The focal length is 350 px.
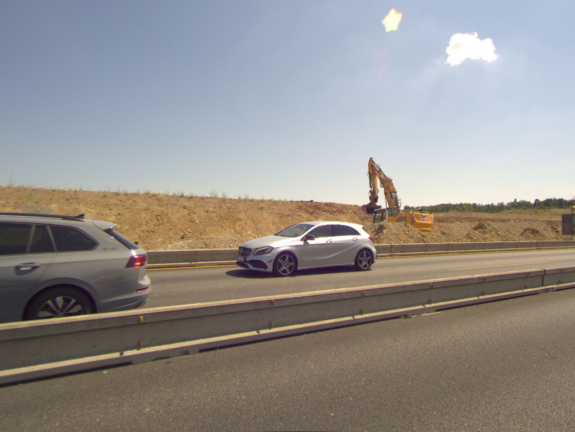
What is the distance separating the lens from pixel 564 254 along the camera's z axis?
15.6m

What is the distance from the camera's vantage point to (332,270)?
9.94m

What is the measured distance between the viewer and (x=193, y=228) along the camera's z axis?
3630 cm

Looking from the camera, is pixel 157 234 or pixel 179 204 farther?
pixel 179 204

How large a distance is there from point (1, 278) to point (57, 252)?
0.56 meters

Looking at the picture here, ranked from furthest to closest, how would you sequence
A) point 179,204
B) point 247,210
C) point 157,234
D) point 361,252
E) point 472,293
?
1. point 247,210
2. point 179,204
3. point 361,252
4. point 472,293
5. point 157,234

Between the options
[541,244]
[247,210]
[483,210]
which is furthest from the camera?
[483,210]

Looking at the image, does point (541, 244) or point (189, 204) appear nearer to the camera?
point (541, 244)

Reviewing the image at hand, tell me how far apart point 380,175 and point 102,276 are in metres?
31.4

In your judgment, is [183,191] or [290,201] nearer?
[183,191]

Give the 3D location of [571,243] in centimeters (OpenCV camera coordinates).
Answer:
(1909, 179, 2305)

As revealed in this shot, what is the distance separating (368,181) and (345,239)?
85.5 feet

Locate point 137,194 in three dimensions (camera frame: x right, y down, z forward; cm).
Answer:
(-1610, -218, 3861)

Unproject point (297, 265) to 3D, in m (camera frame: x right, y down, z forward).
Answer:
(0.27, 1.28, 9.57)

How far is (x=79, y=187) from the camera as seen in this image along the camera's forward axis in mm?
37227

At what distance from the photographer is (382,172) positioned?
33.8 metres

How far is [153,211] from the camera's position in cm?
3680

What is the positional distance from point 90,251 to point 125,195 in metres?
36.5

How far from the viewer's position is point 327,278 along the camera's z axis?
8.66 meters

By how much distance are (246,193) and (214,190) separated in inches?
168

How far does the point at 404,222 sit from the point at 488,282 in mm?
17926

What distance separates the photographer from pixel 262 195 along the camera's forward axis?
4651 centimetres

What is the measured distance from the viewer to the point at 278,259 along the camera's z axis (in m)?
9.59
